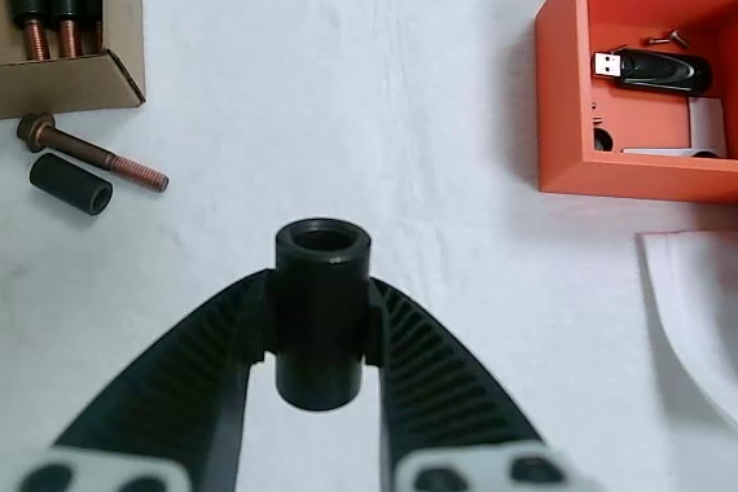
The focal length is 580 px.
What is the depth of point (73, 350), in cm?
27.3
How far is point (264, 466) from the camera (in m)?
0.26
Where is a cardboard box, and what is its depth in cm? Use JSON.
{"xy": [16, 91], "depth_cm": 27.5}
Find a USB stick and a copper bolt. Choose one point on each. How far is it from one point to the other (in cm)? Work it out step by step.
USB stick: pixel (651, 66), depth: about 30.2 cm
Copper bolt: pixel (101, 157), depth: about 28.6 cm
Difference across the image: about 28.2 cm
Depth difference = 30.2 - 28.6 = 1.6 cm
Distance = sqrt(difference across the image^2 + depth difference^2) = sqrt(28.2^2 + 1.6^2) = 28.2 cm
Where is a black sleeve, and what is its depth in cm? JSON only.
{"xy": [71, 184], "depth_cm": 27.7}
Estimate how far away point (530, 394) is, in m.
0.27
